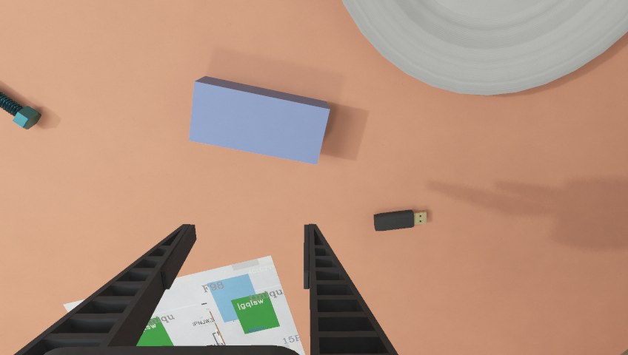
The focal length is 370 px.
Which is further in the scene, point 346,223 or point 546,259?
point 546,259

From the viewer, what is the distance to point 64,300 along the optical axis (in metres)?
0.356

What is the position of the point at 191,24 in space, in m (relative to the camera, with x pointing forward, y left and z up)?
(0.270, 0.090, 0.113)

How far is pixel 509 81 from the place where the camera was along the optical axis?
276 mm

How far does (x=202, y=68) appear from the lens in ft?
0.926

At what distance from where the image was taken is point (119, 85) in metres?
0.284

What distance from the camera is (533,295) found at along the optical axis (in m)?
0.379

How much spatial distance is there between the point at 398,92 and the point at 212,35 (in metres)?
0.150

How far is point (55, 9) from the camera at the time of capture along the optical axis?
0.863 ft

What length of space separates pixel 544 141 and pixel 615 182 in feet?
0.278

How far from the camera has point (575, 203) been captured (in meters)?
0.340

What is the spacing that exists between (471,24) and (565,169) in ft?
0.528

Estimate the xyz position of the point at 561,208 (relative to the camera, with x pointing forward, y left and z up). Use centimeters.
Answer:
(34.2, -23.1, -2.9)

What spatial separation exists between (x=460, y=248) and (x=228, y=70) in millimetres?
266

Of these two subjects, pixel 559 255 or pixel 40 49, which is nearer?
pixel 40 49

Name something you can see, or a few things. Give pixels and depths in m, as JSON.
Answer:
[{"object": "USB stick", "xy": [399, 220], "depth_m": 0.328}, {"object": "block", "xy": [258, 120], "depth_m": 0.266}]

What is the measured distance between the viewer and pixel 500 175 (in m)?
0.327
